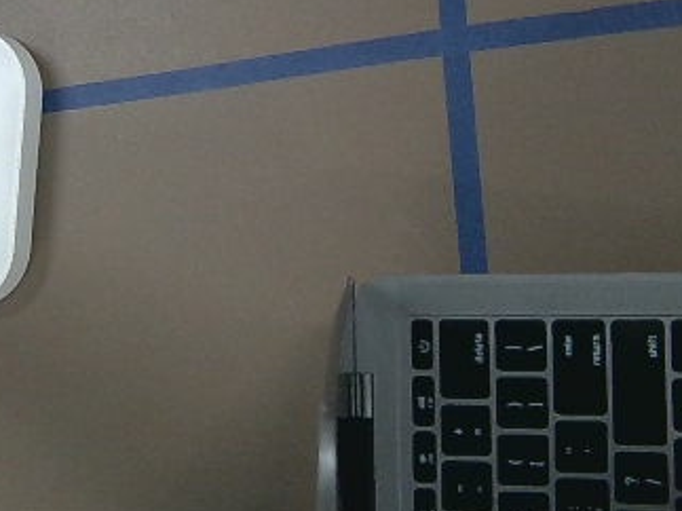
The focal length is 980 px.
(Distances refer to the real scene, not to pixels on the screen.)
Straight-line distance, the spot at <478, 497> to the spot at <298, 77>: 6.7 inches.
Straight-line distance, the spot at <522, 326> to the spot at <319, 165>: 3.8 inches.
The spot at <522, 326> has a depth from the camera of 14.0 inches.
Seen from the camera, the spot at <362, 326> lies at a depth of 14.5 inches.
Taking depth into account, the spot at <615, 448> and the spot at <560, 258> are 2.7 inches apart.
The z-distance from the camera to the spot at <478, 497> is 14.2 inches.
